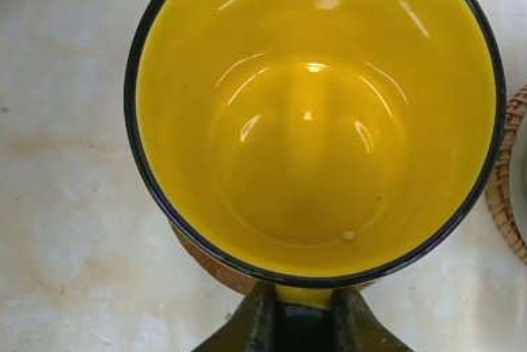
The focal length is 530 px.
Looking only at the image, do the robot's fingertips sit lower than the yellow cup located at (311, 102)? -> yes
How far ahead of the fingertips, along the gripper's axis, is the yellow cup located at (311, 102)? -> 63 millimetres
